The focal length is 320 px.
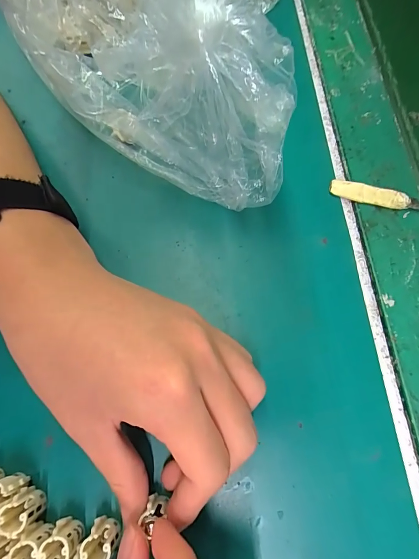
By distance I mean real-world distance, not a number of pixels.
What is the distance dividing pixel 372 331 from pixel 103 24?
0.223 meters

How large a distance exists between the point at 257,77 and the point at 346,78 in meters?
0.153

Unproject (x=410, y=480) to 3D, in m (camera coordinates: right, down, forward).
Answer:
(0.110, 0.110, 0.174)

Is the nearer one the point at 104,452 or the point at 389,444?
the point at 104,452

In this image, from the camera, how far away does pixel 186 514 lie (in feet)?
0.488

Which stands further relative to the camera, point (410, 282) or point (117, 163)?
point (117, 163)

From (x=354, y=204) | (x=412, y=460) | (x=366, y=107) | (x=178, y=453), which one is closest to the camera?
(x=178, y=453)

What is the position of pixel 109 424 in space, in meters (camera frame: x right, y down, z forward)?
(-0.046, 0.067, 0.149)

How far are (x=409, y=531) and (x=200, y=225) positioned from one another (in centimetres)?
21.6

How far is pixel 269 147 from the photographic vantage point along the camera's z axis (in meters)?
0.181

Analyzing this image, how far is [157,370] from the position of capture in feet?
0.419

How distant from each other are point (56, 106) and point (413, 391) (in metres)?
0.310

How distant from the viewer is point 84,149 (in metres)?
0.242

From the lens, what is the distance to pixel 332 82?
251mm

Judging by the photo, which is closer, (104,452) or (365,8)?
(104,452)

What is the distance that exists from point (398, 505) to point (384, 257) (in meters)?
0.142

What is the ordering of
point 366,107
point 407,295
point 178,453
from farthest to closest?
point 366,107
point 407,295
point 178,453

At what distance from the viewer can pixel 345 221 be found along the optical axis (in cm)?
21.9

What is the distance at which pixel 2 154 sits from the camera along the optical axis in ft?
0.681

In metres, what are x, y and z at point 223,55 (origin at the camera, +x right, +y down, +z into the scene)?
(0.007, -0.104, 0.148)

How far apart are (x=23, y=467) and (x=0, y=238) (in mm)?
127

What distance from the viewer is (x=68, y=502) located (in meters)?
0.177

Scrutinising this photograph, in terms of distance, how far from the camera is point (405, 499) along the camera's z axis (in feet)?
0.564
